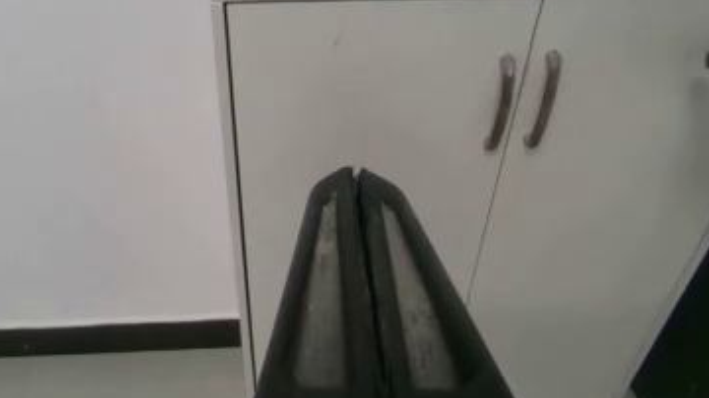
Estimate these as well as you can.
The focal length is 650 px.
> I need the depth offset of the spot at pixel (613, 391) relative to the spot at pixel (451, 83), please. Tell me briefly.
About 37.2 centimetres further away.
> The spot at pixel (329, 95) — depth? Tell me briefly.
56.7 centimetres.
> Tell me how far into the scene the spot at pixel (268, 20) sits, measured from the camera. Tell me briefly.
51.3 centimetres from the camera.
